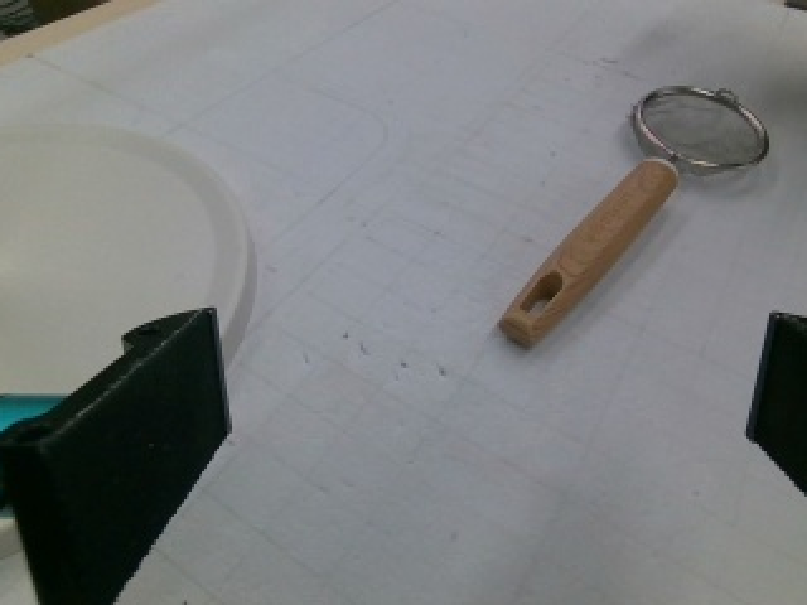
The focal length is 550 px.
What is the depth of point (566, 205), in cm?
26.3
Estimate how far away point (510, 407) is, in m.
0.191
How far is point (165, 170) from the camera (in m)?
0.249
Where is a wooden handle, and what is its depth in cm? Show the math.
Location: (591, 248)
Opposite edges: (569, 233), (608, 269)
Span in pixels = √((608 - 569)² + (269 - 233)²) = 53 px
Physical span ≈ 2.1 cm
Depth = focal length · physical span / span in pixels = 550 · 2.1 / 53 = 21.8 cm
